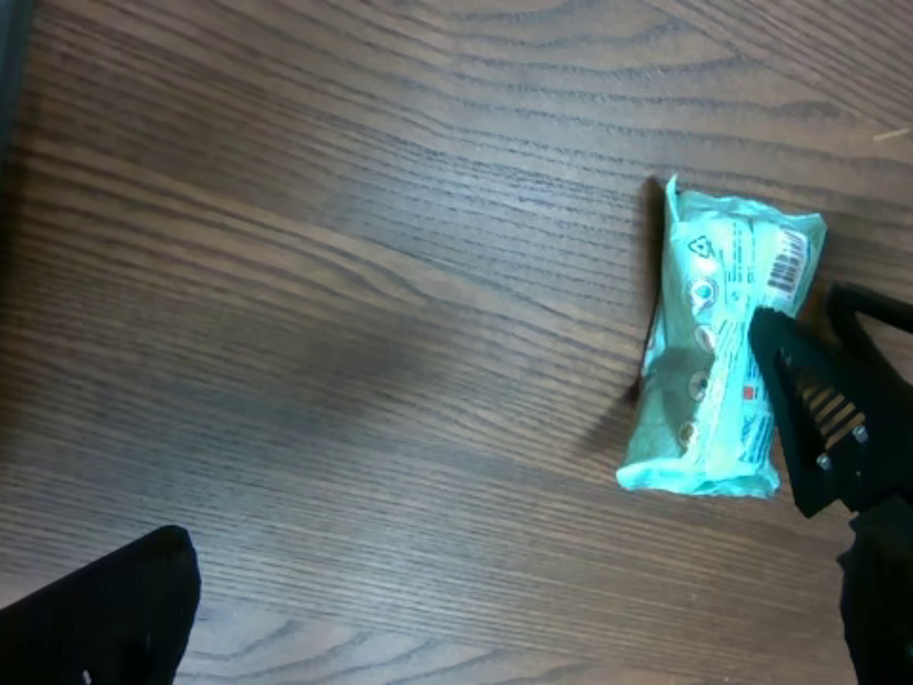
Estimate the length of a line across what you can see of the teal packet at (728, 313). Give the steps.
Physical size ~ 12.2 cm
Opposite edges: (697, 492), (748, 200)
Apparent size = sqrt((748 - 697)**2 + (492 - 200)**2) = 296 px
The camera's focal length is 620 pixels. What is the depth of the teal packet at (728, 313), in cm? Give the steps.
Distance = focal length * physical size / apparent size = 620 * 12.2 / 296 = 25.6 cm
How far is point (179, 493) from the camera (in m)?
0.238
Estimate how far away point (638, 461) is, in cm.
24.7
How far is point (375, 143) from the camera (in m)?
0.226
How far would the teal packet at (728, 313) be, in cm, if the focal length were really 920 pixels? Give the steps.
Distance = focal length * physical size / apparent size = 920 * 12.2 / 296 = 37.9 cm
